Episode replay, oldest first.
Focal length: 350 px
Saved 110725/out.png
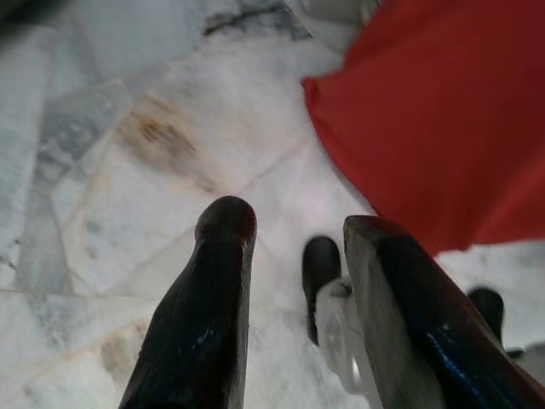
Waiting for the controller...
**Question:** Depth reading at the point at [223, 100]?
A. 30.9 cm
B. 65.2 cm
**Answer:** B

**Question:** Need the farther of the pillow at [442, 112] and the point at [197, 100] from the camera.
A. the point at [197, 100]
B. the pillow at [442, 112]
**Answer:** A

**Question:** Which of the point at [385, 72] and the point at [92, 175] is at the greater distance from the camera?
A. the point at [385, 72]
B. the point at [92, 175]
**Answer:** B

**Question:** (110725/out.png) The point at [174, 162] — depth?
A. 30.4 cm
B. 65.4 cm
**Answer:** B

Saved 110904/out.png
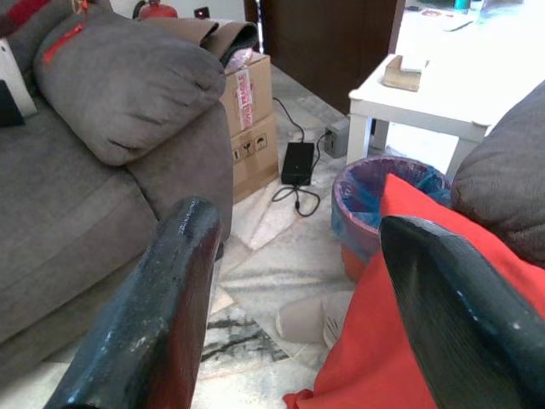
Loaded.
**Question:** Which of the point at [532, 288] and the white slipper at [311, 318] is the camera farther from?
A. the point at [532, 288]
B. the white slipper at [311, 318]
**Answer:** B

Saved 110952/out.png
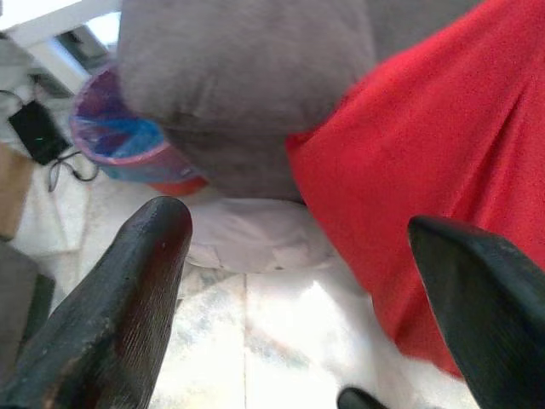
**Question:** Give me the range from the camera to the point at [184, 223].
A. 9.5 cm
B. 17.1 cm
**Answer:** A

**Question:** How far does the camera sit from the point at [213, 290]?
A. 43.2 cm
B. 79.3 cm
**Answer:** B

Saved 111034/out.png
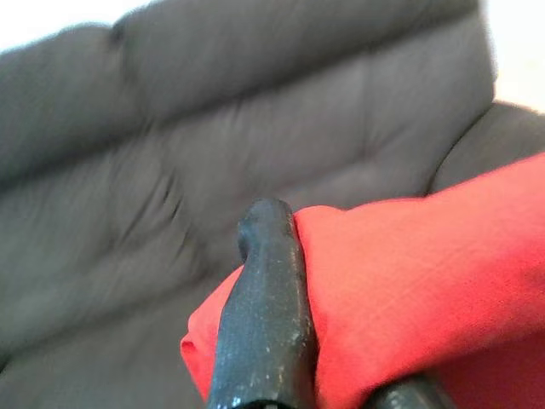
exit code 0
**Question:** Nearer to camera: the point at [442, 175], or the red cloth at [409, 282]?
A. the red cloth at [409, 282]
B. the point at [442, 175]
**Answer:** A

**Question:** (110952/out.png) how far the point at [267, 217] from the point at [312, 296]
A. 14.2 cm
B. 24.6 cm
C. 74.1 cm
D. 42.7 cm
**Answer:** B

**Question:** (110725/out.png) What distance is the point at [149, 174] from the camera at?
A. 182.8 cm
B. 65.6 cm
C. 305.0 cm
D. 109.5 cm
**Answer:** B

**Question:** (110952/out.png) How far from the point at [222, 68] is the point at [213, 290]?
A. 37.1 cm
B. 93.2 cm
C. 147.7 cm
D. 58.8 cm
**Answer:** D

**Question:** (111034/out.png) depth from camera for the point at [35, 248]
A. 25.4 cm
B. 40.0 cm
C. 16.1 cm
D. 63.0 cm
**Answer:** D

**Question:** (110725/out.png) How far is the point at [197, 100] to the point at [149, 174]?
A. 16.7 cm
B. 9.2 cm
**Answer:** A

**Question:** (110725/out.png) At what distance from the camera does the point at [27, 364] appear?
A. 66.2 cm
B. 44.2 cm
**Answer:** A

